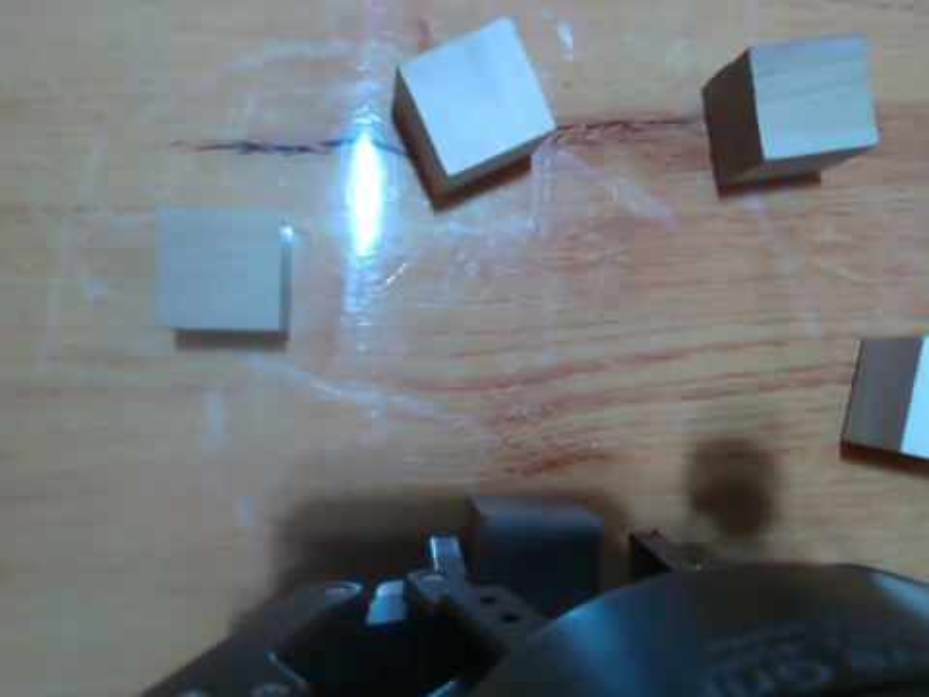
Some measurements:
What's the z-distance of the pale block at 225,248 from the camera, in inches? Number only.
8.3
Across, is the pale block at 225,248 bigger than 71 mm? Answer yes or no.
No.
